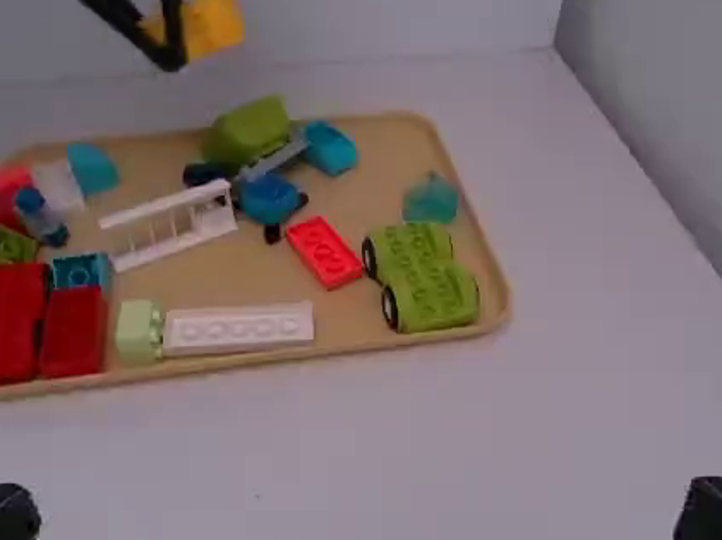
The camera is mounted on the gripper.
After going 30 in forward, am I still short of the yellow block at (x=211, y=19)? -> No
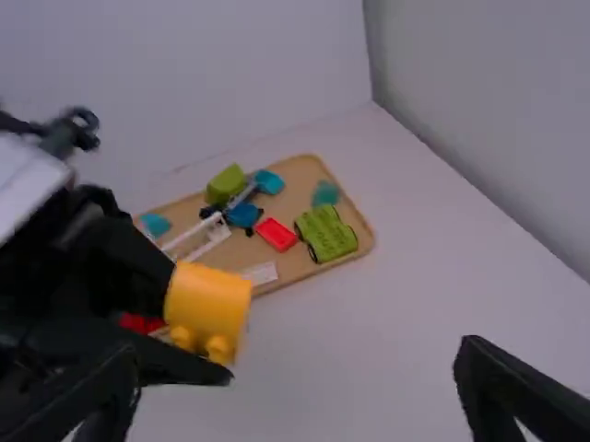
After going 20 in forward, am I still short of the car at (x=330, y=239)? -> No
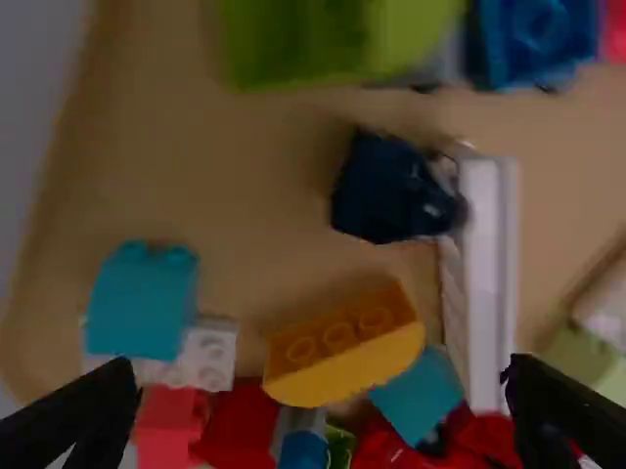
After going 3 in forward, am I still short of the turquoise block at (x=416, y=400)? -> No
